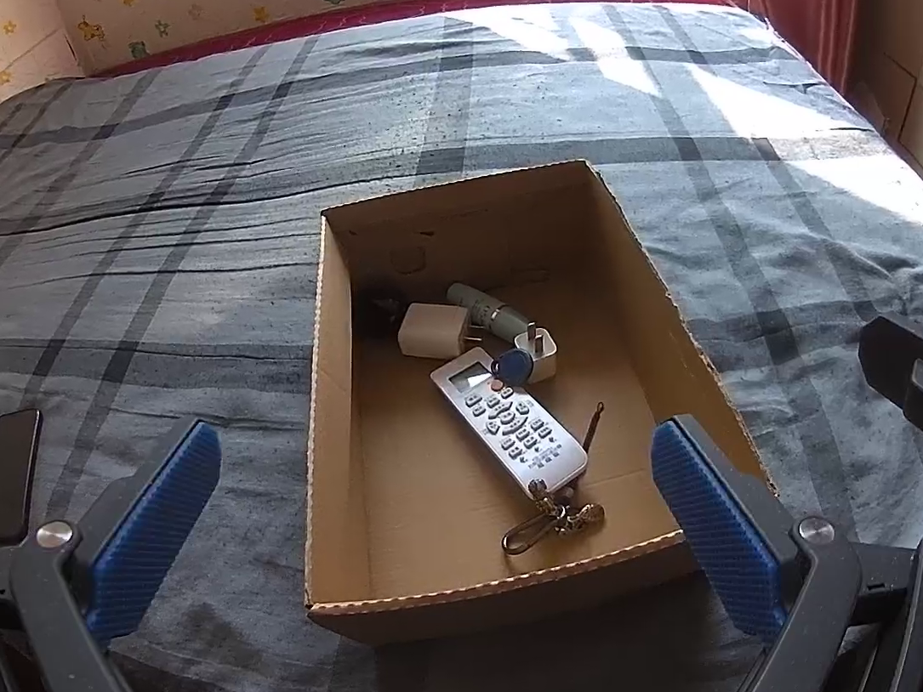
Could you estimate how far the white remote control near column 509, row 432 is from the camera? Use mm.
336 mm
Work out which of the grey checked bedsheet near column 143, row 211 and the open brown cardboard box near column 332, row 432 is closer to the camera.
The open brown cardboard box
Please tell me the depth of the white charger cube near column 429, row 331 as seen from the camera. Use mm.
410 mm
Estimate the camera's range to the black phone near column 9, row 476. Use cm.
35.8 cm
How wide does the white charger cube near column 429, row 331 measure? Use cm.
5.4 cm
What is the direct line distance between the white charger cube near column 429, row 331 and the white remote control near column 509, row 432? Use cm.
11.0 cm
